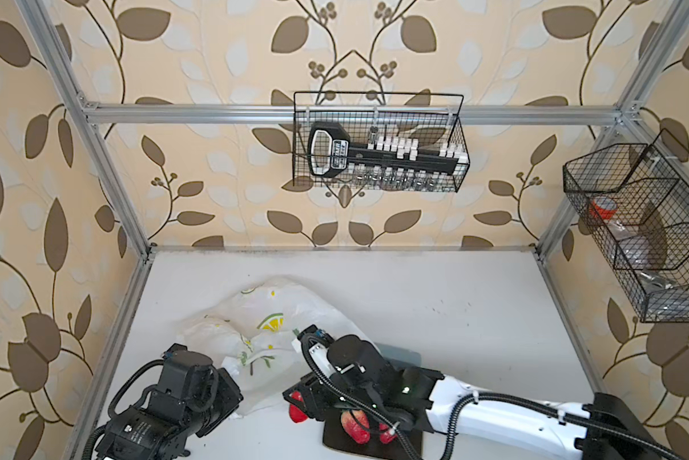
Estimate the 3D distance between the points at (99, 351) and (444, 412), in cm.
89.6
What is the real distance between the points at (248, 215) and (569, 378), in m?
0.901
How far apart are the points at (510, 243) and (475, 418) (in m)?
0.878
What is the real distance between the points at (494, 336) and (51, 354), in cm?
100.1
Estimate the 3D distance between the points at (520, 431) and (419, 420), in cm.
13.1
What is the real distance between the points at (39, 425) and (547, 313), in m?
1.192
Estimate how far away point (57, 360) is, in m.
0.885
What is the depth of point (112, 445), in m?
0.493
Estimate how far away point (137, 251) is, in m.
1.244
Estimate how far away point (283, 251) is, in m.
1.228
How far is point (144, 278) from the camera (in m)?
1.184
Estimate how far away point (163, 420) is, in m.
0.549
